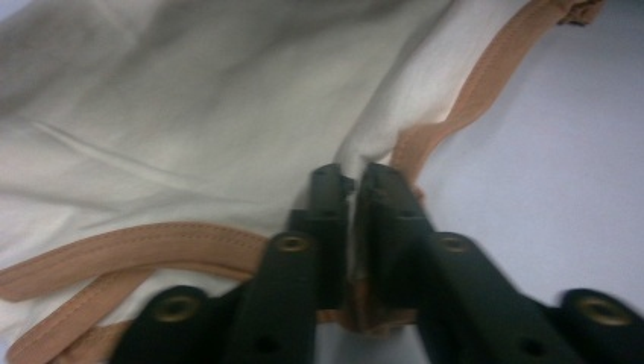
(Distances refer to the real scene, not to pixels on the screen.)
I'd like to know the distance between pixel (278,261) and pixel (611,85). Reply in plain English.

The vector from pixel (278,261) to pixel (611,85) has a length of 0.139 meters.

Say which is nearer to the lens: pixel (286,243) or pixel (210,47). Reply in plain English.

Out of pixel (286,243) and pixel (210,47), closest to the camera is pixel (286,243).

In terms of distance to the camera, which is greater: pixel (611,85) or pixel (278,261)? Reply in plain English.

When pixel (611,85) and pixel (278,261) are compared by camera distance, the farther is pixel (611,85).

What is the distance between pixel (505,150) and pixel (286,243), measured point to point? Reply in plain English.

Going straight from pixel (505,150) to pixel (286,243) covers 0.088 meters.

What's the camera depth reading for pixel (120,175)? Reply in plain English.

Along the camera's viewing axis, pixel (120,175) is 0.123 meters out.

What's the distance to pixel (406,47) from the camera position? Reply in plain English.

Pixel (406,47) appears at a camera distance of 0.131 meters.

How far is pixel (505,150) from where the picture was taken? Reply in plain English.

From where the picture was taken, pixel (505,150) is about 0.116 meters away.

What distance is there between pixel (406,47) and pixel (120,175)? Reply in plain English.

Taking depth into account, pixel (406,47) and pixel (120,175) are 0.121 meters apart.

